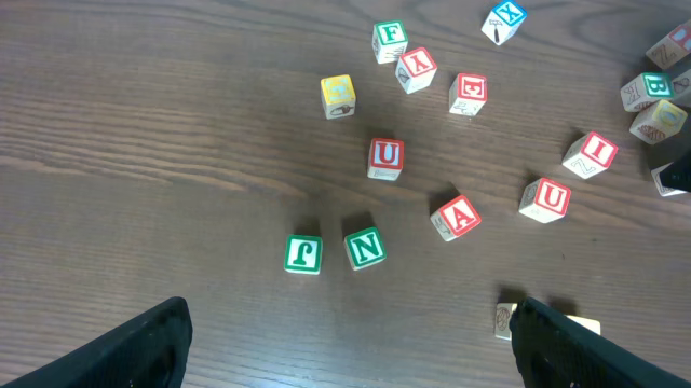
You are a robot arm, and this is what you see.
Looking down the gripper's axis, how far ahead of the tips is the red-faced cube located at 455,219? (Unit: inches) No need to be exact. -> In the gripper's forward direction, the gap from the tips to the red-faced cube located at 455,219 measures 8 inches.
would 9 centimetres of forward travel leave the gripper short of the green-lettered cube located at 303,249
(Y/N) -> Y
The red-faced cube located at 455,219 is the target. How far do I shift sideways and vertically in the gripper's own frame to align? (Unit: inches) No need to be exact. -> The in-plane displacement from the gripper axis to the red-faced cube located at 455,219 amounts to 4 inches right and 3 inches down.
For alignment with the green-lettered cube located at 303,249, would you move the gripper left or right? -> The green-lettered cube located at 303,249 lies to the gripper's left.
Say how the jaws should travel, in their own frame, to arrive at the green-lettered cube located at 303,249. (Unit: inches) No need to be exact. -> The hand-frame displacement from the fingertips to the green-lettered cube located at 303,249 is 1 inch left, 4 inches down and 7 inches forward.
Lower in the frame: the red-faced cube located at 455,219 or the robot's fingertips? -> In the frame, the robot's fingertips appear lower than the red-faced cube located at 455,219.
